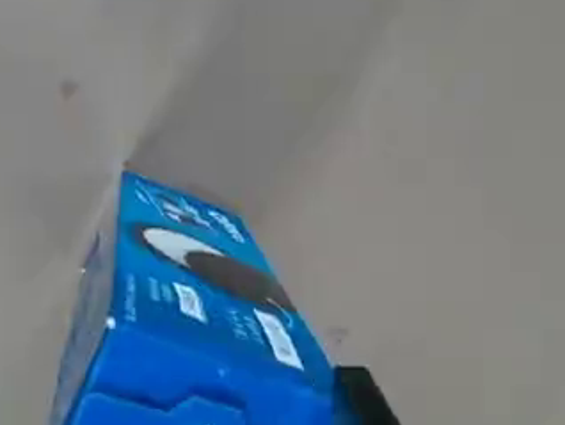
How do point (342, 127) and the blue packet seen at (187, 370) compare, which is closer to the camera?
blue packet seen at (187, 370)

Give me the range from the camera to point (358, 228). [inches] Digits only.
13.6

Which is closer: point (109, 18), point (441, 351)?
point (109, 18)

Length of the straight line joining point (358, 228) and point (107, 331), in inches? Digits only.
8.3

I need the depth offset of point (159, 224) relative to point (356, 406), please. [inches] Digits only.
4.4

